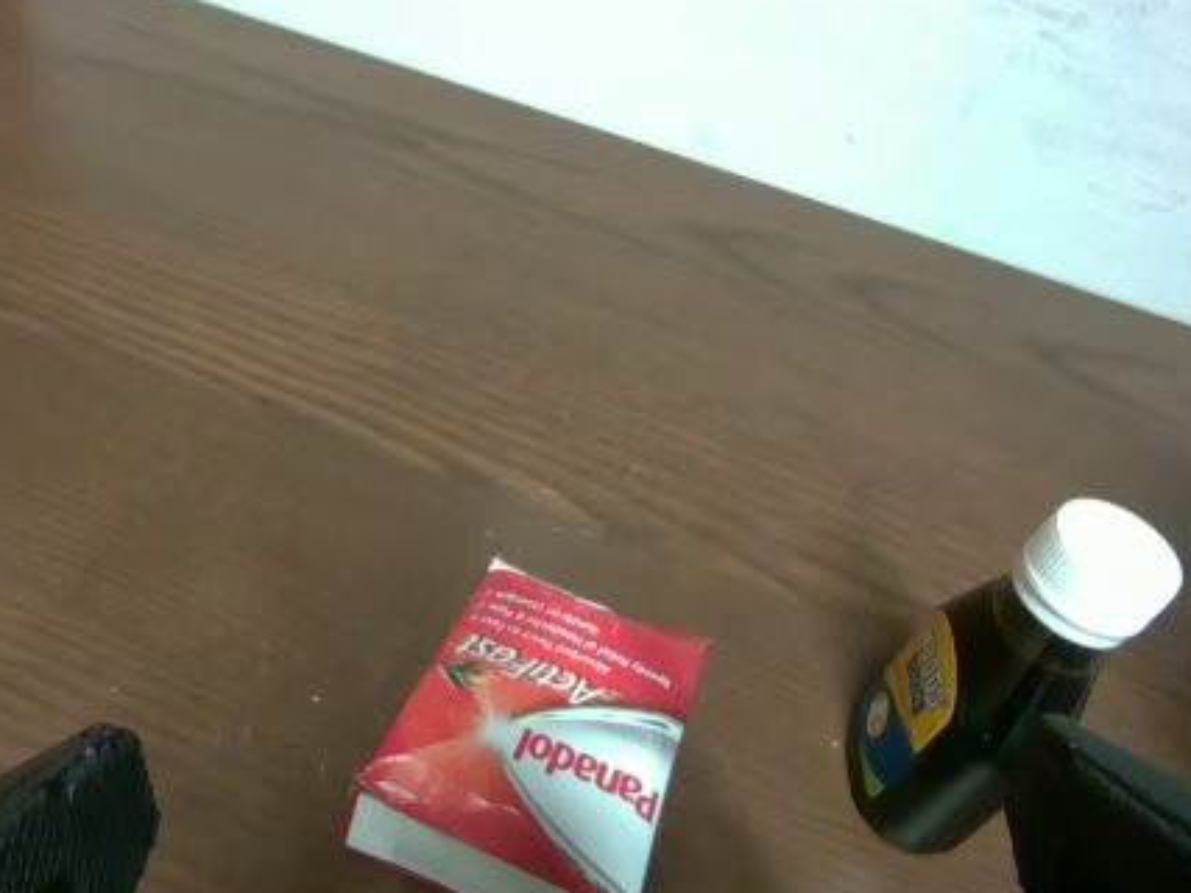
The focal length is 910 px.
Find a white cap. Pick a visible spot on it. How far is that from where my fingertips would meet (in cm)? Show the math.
Where the fingertips would meet: at (551, 769), depth ≈ 9.5 cm
White cap: at (1100, 576), depth ≈ 20.3 cm
Ahead = object depth − fingertip depth = 20.3 − 9.5 = 10.8 cm
Right of the fingertips ≈ 12.2 cm
Down from the fingertips ≈ -0.5 cm
Straight-line distance = √(ahead² + right² + down²) = √(10.8² + 12.2² + (-0.5)²) = 16.3 cm
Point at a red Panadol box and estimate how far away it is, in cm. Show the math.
Position in the image: (511, 791)
Edges: (404, 706), (665, 805)
Size in the image = √((665 − 404)² + (805 − 706)²) = 279 px
Physical size ≈ 6.9 cm
Distance = focal length × physical size / size in the image = 910 × 6.9 / 279 = 22.5 cm
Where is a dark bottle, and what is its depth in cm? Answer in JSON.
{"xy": [1002, 659], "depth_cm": 22.1}
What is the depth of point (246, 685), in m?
0.257
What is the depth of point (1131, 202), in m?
0.542
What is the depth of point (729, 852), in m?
0.251
